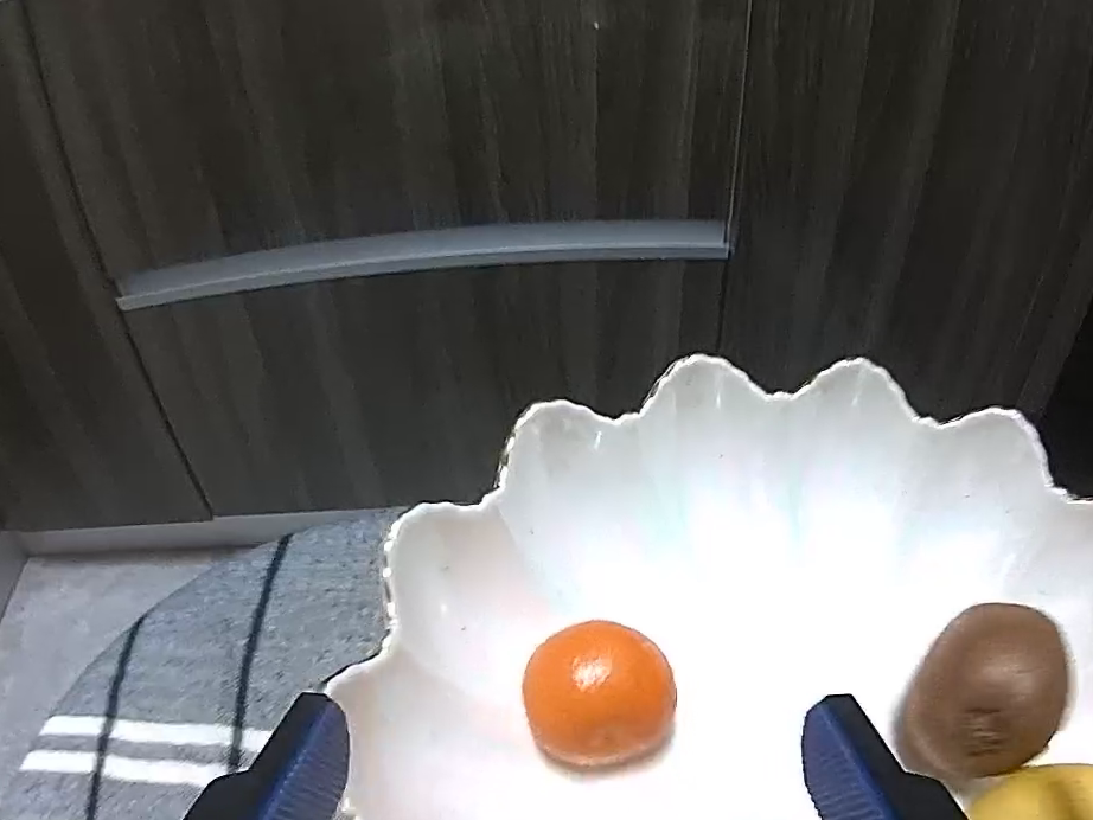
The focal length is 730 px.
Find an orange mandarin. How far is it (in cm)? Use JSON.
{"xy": [599, 691], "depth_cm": 20.0}
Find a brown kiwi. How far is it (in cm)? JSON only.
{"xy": [988, 687], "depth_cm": 17.8}
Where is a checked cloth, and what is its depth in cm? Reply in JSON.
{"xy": [133, 751], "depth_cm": 22.9}
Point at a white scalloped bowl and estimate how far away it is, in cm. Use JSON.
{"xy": [772, 466], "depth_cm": 26.3}
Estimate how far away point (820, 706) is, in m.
0.108
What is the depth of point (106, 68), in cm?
42.2
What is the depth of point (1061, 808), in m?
0.155
